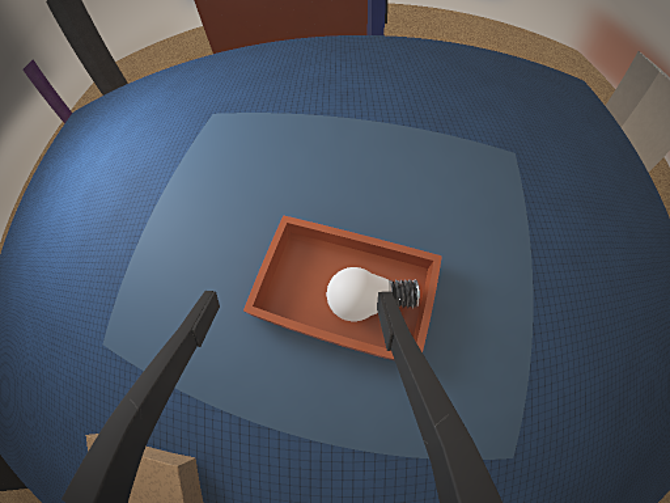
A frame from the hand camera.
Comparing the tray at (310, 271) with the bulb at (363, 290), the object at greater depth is the tray.
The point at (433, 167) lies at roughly 31.9 centimetres from the camera.
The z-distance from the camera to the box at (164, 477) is 15.9 centimetres.
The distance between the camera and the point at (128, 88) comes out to 51.8 centimetres.
